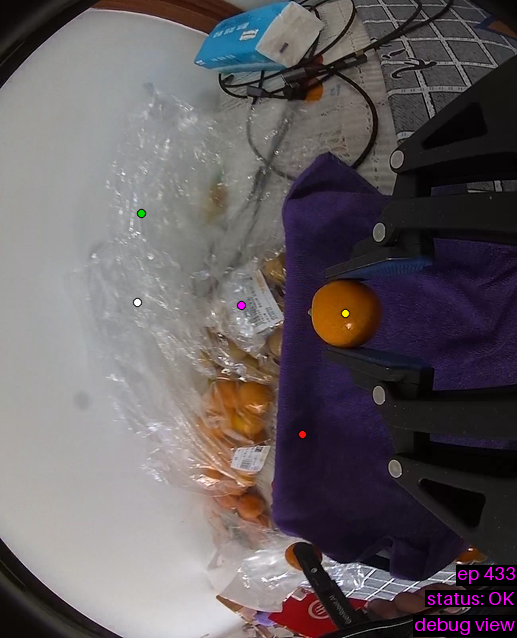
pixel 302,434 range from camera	7.7 inches
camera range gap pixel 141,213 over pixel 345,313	2.3 inches
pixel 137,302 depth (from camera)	7.9 inches
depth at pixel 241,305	7.5 inches
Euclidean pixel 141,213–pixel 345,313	6.4 inches
